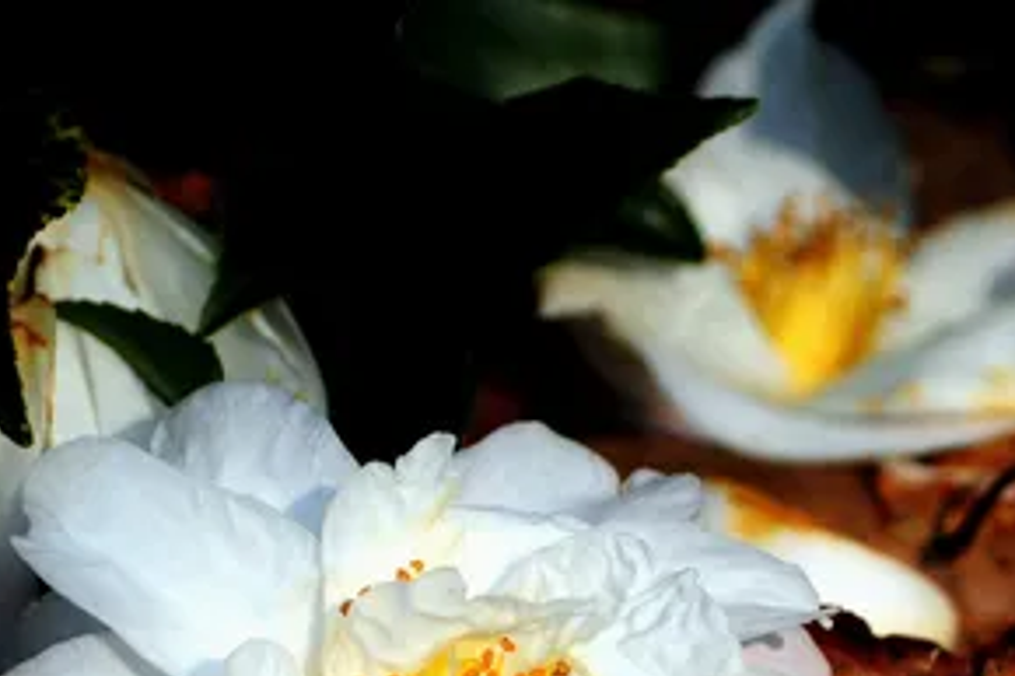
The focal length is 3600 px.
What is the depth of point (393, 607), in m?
0.337
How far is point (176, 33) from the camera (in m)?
0.392
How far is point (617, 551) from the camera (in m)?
0.345
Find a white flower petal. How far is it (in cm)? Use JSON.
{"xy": [166, 555], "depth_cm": 33.6}
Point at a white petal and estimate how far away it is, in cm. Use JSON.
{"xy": [806, 422], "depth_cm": 44.8}
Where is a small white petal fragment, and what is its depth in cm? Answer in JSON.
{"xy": [838, 565], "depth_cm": 41.2}
